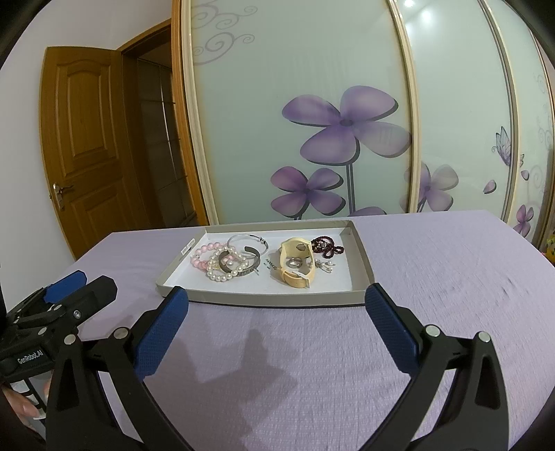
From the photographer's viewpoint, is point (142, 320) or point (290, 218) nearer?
point (142, 320)

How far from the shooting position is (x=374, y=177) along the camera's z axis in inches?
28.82

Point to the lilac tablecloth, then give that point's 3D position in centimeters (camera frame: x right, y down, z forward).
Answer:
(434,278), at (22.8, 7.6, 24.2)

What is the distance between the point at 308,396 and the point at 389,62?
2.997 feet

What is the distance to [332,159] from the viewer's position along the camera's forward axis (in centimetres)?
72.1

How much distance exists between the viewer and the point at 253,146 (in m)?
0.730

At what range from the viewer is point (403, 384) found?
128 millimetres

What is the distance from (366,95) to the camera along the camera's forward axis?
23.72 inches

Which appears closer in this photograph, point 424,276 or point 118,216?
point 424,276

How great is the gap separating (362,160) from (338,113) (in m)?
0.192

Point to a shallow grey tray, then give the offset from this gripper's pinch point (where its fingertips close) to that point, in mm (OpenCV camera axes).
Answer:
[264, 301], offset (-17, 54, 114)

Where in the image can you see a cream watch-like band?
(295,267)

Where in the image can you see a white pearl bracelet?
(222,274)

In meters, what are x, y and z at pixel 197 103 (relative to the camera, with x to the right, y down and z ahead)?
(-0.296, -0.456, 0.666)

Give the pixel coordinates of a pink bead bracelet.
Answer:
(201, 258)

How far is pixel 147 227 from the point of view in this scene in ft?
5.442

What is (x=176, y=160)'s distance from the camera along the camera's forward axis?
7.611 ft

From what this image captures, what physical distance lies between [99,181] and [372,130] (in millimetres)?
1628

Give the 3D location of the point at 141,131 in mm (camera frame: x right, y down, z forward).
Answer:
(-1263, -872, 1557)

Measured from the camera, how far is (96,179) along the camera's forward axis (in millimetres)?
1046

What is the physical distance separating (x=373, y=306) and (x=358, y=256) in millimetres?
225

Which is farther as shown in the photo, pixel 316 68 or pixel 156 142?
pixel 156 142

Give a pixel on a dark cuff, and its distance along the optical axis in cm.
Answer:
(243, 265), 31.1 cm
